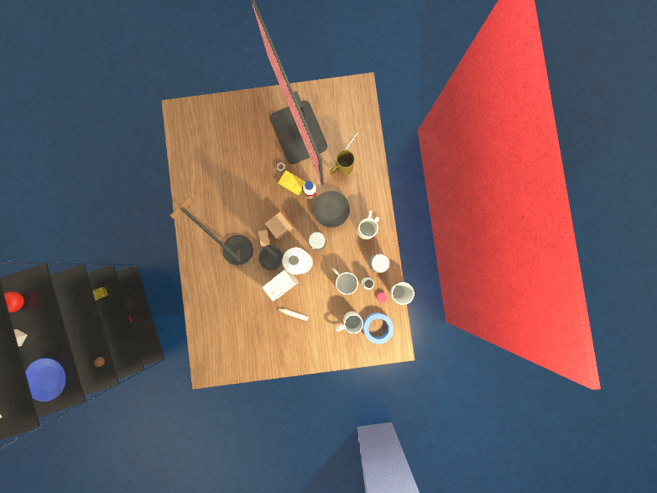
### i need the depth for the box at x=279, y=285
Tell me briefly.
Estimated at 1.34 m.

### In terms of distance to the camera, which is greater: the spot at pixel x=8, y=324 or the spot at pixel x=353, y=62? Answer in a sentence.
The spot at pixel x=353, y=62 is the farther one.

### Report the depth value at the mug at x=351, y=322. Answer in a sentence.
It's roughly 1.48 m from the lens.

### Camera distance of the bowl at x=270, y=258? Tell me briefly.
Estimated at 1.50 m.

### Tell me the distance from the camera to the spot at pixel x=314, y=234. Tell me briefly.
Looks like 1.37 m.

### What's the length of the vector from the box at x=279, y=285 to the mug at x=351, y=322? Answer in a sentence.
I get 0.34 m.

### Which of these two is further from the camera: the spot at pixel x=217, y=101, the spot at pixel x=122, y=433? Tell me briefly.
The spot at pixel x=122, y=433, by depth.

